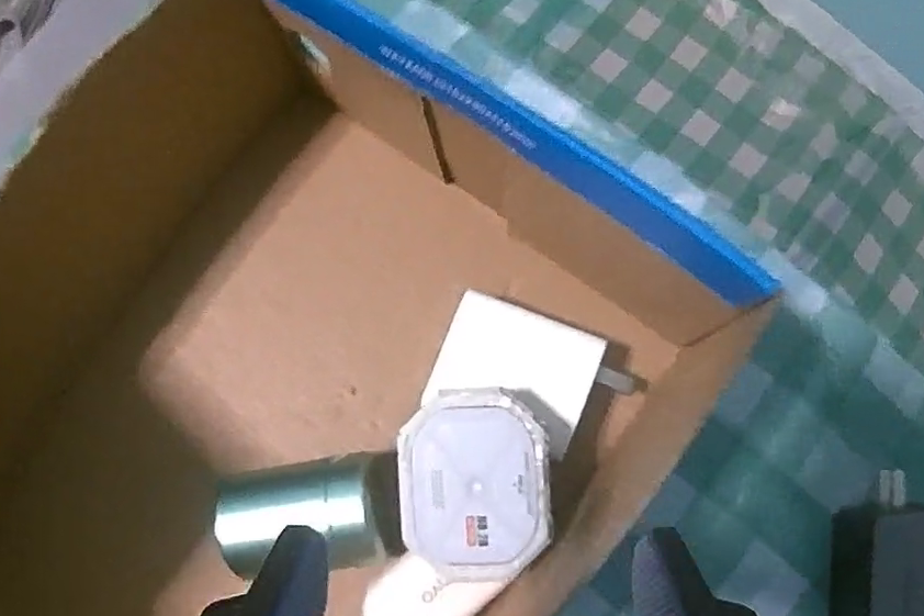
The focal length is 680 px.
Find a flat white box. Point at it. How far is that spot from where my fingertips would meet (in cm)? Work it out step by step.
Where the fingertips would meet: pixel (486, 559), depth ≈ 12.9 cm
Flat white box: pixel (522, 353), depth ≈ 24.3 cm
Ahead = object depth − fingertip depth = 24.3 − 12.9 = 11.4 cm
Right of the fingertips ≈ 1.4 cm
Down from the fingertips ≈ -4.4 cm
Straight-line distance = √(ahead² + right² + down²) = √(11.4² + 1.4² + (-4.4)²) = 12.3 cm
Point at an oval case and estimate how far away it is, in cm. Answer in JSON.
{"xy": [424, 603], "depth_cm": 23.7}
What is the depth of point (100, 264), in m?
0.25
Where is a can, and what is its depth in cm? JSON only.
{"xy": [291, 495], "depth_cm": 23.1}
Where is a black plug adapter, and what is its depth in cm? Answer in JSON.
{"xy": [885, 577], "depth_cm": 22.0}
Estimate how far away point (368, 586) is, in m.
0.26
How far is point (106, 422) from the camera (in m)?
0.28
